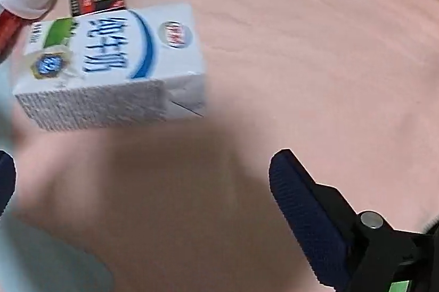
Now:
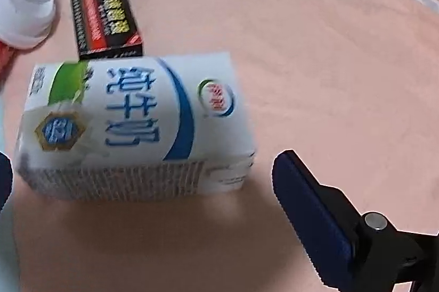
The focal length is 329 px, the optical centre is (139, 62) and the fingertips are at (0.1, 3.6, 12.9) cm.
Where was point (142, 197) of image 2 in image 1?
[118, 120]
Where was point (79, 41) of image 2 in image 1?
[72, 8]
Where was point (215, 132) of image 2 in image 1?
[172, 59]
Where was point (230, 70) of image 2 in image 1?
[190, 16]
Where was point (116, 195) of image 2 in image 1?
[96, 119]
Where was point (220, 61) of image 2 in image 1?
[181, 9]
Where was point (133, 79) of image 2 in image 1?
[109, 26]
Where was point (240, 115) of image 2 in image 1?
[195, 48]
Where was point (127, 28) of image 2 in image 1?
out of view
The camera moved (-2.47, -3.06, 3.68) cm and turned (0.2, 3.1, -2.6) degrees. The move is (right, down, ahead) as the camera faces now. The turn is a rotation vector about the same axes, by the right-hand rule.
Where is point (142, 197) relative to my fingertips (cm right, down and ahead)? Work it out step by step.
Same point in image 1: (118, 120)
Lens distortion: too large to triangulate
Estimated depth ~ 15.2 cm
Right of the camera ~ 0.2 cm
Down from the camera ~ 6.6 cm
Offset = (right, down, depth) - fingertips = (0.2, 6.6, 15.2) - (0.1, 3.6, 12.9) = (0.1, 3.0, 2.3) cm
Between the fingers? no
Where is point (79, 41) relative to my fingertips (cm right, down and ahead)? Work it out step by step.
Same point in image 1: (72, 8)
Lens distortion: small
Without the rotation = (72, 8) rotated by (-0.2, -3.1, 2.6) degrees = (56, 5)
Shift in y = 5 - 41 = -36 px
Pixels from centre = 5 - 62 = -57 px
Depth = (focal length * move down - pixels from centre * move ahead) / shift = (329 * (-3.06) - (-57) * 3.68) / (-36) = (-1006.74 - (-209.76)) / (-36) = -796.98 / (-36) = 22.1 cm
Right of the camera = (x - centre x) * depth / focal length = (79 - 139) * 22.1 / 329 = -4.0 cm
Down from the camera = (y - centre y) * depth / focal length = (41 - 62) * 22.1 / 329 = -1.4 cm
Offset = (right, down, depth) - fingertips = (-4.0, -1.4, 22.1) - (0.1, 3.6, 12.9) = (-4.1, -5.0, 9.2) cm
Between the fingers? no
